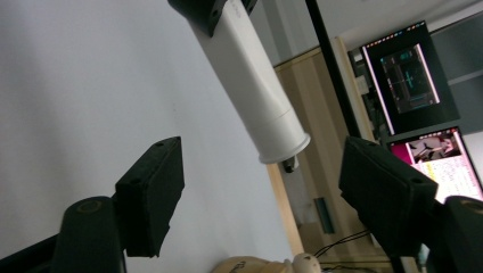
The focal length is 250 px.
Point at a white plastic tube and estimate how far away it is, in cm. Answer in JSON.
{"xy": [234, 49], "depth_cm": 10.0}
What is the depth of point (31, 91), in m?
0.16
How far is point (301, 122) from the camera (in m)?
1.41
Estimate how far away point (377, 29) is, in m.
1.36
